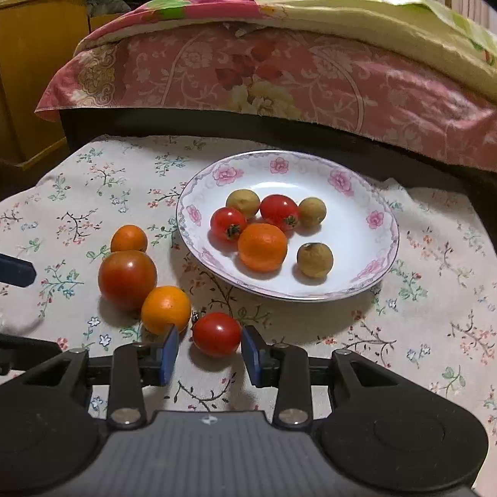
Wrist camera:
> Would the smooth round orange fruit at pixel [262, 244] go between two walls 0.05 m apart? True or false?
true
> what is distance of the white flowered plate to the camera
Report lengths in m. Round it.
0.23 m
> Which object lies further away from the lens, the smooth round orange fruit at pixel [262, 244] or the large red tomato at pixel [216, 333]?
the smooth round orange fruit
